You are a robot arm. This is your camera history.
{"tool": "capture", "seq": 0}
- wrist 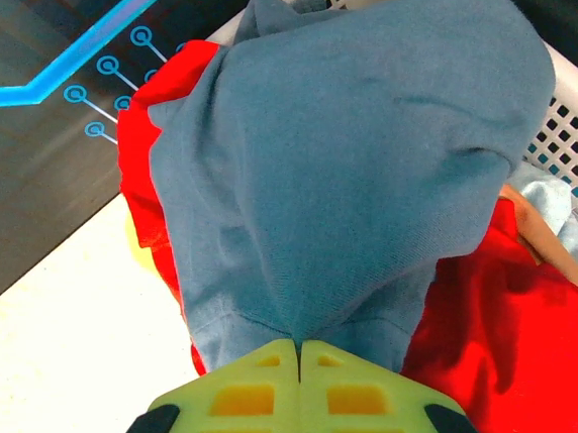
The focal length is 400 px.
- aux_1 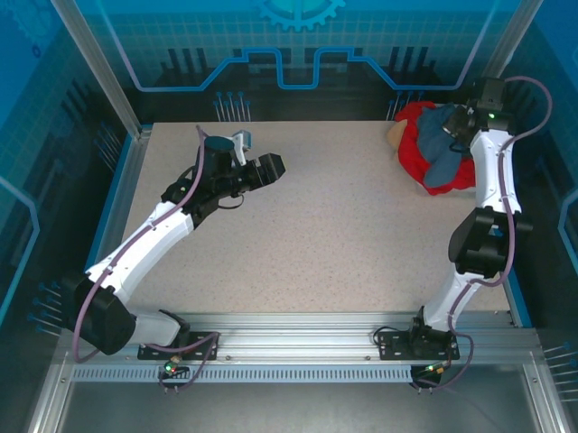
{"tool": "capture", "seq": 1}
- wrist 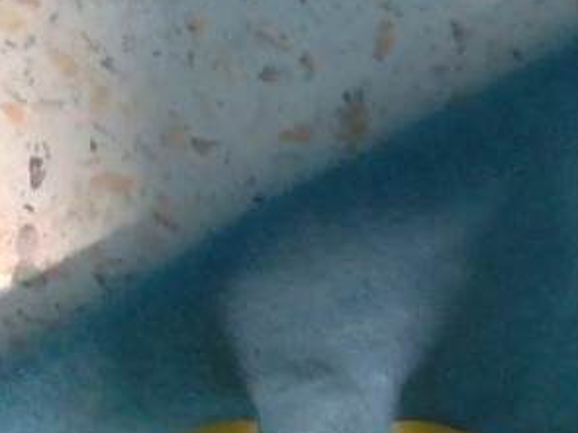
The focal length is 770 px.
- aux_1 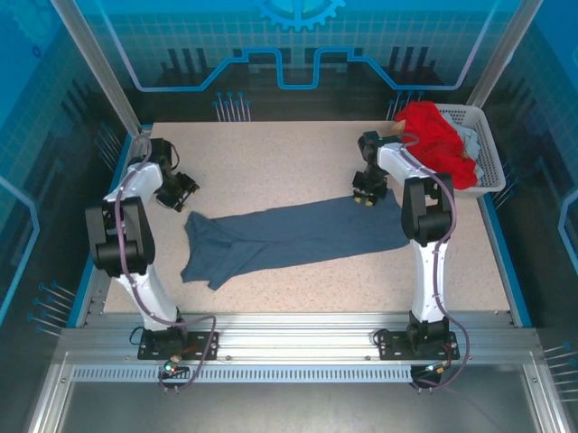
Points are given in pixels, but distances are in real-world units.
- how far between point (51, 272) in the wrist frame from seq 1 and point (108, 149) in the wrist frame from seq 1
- 1.9 cm
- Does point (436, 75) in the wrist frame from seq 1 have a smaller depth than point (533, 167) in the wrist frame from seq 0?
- Yes
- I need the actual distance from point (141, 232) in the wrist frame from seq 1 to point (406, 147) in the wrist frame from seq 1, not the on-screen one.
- 3.1 cm
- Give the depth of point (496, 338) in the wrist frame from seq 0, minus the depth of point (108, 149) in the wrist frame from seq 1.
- 8.1 cm
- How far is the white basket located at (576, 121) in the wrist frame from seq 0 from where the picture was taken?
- 24.0 cm
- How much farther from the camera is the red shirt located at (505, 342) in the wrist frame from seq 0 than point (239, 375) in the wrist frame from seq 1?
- 6.5 cm
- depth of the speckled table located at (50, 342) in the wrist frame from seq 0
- 42.5 cm
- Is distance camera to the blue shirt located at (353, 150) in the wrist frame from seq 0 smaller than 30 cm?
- Yes
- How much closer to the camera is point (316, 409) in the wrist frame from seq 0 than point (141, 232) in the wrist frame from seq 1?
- 2.5 cm
